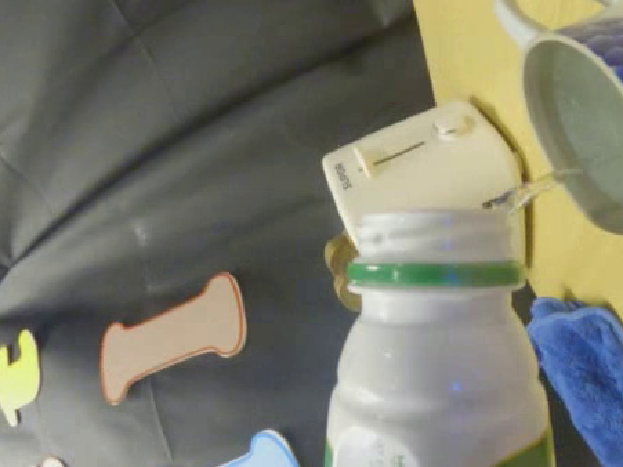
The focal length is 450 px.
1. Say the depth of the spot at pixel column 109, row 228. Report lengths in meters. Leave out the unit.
0.732
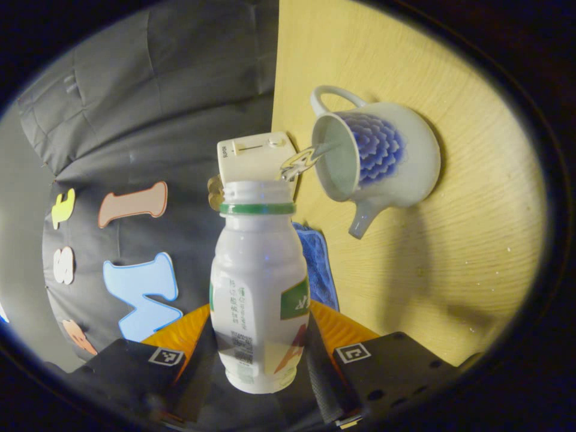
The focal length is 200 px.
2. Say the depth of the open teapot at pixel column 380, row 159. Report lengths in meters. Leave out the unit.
0.097
